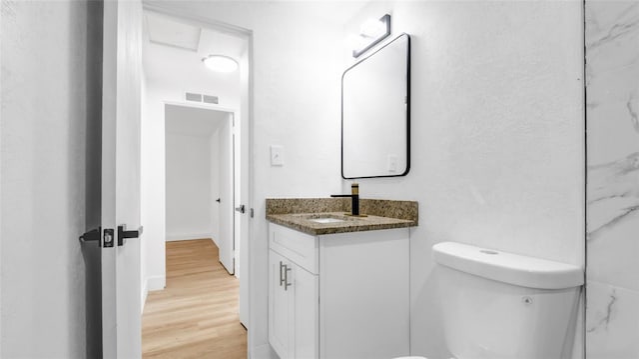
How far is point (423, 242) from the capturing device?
1.38 metres

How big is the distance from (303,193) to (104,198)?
1182 mm

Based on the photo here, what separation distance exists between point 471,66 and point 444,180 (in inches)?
19.0

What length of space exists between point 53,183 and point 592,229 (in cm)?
141

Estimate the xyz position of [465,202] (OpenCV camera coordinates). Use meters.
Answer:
(0.61, 0.10, 1.20)

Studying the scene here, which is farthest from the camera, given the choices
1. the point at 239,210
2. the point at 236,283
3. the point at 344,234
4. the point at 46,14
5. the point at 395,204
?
the point at 236,283

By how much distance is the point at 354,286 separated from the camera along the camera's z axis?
128cm

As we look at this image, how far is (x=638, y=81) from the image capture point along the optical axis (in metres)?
0.71

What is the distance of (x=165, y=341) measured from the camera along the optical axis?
1901mm

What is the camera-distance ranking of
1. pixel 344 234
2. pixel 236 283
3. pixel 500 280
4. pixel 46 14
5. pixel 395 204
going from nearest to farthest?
pixel 46 14 < pixel 500 280 < pixel 344 234 < pixel 395 204 < pixel 236 283

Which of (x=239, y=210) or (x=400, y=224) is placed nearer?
(x=400, y=224)

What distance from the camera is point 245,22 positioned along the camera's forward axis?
173 centimetres

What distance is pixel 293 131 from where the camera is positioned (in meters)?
1.85

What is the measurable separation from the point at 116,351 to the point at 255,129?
4.01ft

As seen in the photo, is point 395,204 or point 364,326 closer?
point 364,326

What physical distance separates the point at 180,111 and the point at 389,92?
336 cm

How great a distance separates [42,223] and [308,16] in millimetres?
1815

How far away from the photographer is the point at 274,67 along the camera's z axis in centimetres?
180

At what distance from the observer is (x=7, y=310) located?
18.5 inches

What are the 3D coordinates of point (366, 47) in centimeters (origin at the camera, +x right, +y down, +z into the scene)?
(29, -81, 177)

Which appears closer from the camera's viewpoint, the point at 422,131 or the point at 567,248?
the point at 567,248

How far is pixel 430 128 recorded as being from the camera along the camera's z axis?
53.9 inches

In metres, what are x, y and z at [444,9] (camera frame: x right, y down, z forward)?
(0.57, -0.77, 1.30)
